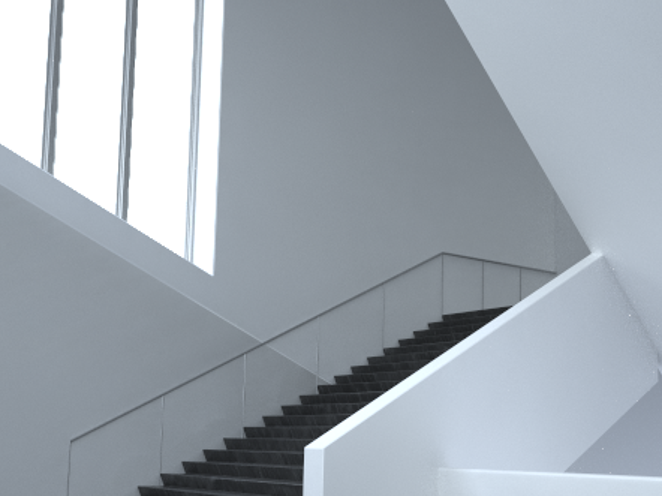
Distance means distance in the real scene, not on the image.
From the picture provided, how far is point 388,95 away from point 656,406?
710 cm

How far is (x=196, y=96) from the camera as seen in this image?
2039cm

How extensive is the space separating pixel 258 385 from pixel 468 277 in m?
5.38

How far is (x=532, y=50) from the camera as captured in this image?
45.3 feet

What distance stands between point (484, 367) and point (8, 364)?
21.5ft

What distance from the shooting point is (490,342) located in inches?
558

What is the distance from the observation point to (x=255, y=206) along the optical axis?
802 inches

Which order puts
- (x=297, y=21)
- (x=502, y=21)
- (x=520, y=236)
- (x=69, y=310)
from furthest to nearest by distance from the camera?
(x=520, y=236), (x=297, y=21), (x=69, y=310), (x=502, y=21)

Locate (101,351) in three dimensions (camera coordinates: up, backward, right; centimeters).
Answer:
(-140, -1815, -312)

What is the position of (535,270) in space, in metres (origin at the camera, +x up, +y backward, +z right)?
(-0.43, -25.29, 3.90)

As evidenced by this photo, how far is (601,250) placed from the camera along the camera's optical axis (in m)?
16.5

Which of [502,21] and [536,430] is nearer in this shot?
[502,21]

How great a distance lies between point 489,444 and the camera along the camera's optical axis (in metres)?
14.0

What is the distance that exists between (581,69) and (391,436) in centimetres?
417

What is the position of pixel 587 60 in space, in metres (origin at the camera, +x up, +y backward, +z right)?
(1.87, -13.16, 2.56)

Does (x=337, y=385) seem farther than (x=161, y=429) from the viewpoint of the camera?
Yes

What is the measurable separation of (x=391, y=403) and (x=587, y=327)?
4.31 meters

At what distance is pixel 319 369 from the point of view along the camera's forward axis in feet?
69.0

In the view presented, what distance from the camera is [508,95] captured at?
49.2ft

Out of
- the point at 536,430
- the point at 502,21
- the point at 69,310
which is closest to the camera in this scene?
the point at 502,21

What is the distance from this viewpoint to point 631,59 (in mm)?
12562

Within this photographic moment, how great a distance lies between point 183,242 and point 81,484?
4.12 m

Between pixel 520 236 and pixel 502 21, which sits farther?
pixel 520 236
